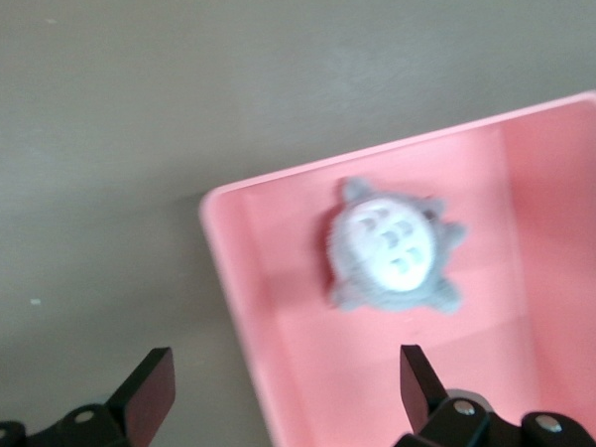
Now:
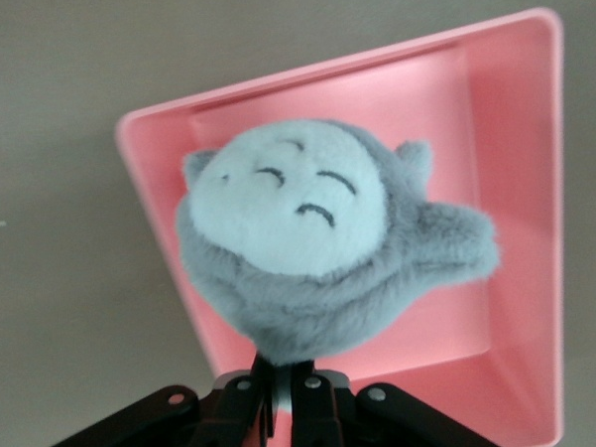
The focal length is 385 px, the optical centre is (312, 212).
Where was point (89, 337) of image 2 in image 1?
hidden
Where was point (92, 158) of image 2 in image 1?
[141, 230]
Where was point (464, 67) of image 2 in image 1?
[499, 140]
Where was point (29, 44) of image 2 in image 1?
[91, 122]
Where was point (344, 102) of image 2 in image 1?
[391, 173]
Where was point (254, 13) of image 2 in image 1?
[309, 94]
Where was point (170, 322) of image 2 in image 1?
[207, 401]
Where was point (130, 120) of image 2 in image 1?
[216, 196]
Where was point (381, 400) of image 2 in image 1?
on the gripper
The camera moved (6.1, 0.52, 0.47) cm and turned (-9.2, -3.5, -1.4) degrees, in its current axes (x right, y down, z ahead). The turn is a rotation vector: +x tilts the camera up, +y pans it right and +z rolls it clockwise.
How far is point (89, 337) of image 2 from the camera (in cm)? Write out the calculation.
Same point in image 1: hidden, so can't triangulate
Depth by eye ≈ 37.6 cm
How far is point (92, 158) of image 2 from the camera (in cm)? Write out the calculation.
Same point in image 1: (141, 230)
Lens distortion: small
Corrected for the turn = (141, 230) rotated by (9.2, 3.5, 1.4) degrees = (168, 164)
Disparity in x = 168 - 92 = 76 px
Pixels from centre = 168 - 312 = -144 px
Depth = (focal length · move right - pixels from centre · move ahead) / disparity = (385 · 6.1 - (-144) · 0.47) / 76 = (2348.5 - (-67.68)) / 76 = 2416.18 / 76 = 31.8 cm
